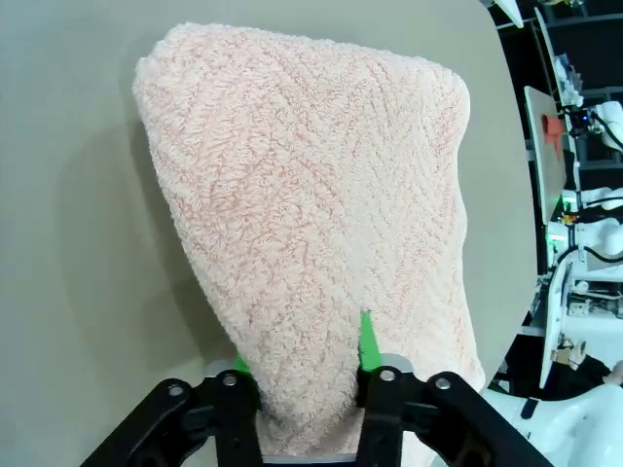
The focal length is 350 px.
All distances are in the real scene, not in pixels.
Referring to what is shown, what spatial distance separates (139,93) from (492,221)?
1.421ft

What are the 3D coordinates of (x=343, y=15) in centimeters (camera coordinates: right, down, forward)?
(2.4, -16.3, 22.0)

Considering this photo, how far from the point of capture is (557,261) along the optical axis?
4.437ft

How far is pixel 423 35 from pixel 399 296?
0.950 ft

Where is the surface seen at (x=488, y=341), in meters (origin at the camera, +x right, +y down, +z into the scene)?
(0.237, 0.137, 0.417)

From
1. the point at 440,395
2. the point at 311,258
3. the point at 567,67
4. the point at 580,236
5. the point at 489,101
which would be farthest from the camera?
the point at 567,67

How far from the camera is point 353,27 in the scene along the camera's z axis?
22.8 cm

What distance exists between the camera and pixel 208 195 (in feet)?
0.326

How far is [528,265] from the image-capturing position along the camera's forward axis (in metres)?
0.579

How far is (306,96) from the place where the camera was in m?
0.114

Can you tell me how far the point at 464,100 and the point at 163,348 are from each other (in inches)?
7.78

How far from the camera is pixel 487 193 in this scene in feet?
1.332

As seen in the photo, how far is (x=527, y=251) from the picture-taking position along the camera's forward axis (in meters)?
0.573

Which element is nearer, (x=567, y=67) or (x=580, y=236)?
(x=580, y=236)

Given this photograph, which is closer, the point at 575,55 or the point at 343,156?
the point at 343,156

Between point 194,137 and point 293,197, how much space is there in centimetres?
3.6

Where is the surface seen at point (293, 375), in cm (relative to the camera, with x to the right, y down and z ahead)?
(-0.5, 4.3, 10.7)

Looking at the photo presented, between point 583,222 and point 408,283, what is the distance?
1.630m

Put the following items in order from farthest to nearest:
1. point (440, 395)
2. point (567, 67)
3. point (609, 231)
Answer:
point (567, 67), point (609, 231), point (440, 395)

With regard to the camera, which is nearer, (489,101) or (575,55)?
(489,101)

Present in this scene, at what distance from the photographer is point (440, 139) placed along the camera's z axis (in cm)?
16.5

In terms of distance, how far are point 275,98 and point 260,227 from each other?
0.136 feet

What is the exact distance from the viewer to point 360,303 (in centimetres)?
12.9
